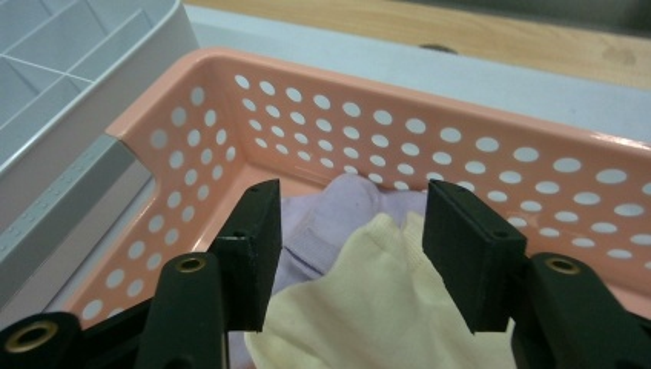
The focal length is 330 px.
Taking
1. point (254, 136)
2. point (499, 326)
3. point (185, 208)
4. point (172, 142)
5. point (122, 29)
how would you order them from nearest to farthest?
point (499, 326), point (172, 142), point (185, 208), point (254, 136), point (122, 29)

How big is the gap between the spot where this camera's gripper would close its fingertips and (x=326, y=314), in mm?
60

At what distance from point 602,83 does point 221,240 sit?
29.4 cm

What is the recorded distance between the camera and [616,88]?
0.237 m

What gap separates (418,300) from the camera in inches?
6.03

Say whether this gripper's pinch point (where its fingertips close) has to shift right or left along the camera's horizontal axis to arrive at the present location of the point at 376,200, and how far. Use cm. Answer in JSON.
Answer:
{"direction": "right", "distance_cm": 1.9}

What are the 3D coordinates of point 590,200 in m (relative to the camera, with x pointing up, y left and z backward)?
(-0.006, -0.110, -0.136)

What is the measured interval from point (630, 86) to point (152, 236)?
327 millimetres

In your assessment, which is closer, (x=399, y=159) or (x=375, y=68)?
(x=399, y=159)

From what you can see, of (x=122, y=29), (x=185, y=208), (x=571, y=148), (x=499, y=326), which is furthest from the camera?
(x=122, y=29)

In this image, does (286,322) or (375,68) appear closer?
(286,322)

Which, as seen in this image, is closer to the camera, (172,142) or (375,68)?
(172,142)

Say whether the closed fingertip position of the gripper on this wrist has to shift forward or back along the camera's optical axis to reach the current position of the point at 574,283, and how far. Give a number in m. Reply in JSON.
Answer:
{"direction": "back", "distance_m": 0.052}

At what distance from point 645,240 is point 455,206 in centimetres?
11.7

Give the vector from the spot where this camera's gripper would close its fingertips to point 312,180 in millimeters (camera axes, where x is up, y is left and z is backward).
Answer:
(11, 16, -99)

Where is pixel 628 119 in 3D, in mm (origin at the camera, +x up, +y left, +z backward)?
(45, -205, -223)

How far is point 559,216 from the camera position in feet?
0.492

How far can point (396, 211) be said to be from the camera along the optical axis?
0.574 feet

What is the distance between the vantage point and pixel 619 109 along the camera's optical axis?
22.7cm

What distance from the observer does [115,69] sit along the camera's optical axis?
17.2cm

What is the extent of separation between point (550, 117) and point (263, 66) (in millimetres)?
199

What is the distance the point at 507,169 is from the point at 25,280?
19.2cm

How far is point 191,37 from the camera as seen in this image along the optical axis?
22.0 centimetres

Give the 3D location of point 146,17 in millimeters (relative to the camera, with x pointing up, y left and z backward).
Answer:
(124, 131, -244)

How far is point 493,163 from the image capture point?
143mm

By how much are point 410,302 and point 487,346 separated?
0.112 ft

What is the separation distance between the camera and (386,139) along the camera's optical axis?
158mm
